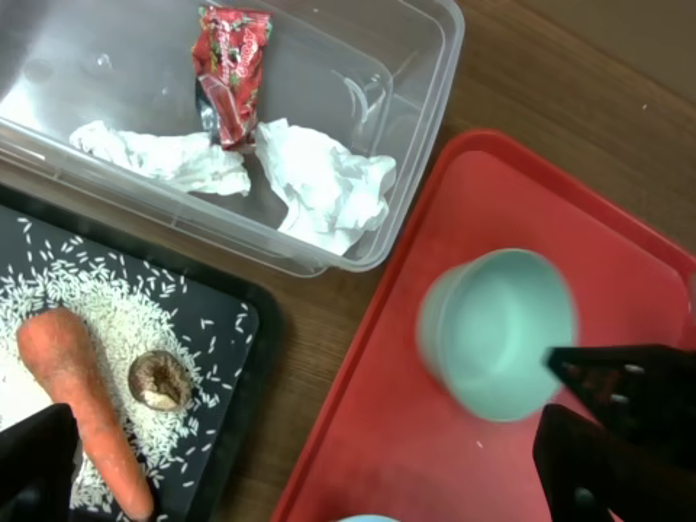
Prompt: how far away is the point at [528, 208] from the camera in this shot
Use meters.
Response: 0.418

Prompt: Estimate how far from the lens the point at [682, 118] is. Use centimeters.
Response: 48.8

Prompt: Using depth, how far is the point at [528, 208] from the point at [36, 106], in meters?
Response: 0.391

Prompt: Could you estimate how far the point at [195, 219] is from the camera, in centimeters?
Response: 32.7

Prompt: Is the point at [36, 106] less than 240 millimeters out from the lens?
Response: No.

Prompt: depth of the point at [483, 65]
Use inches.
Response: 16.8

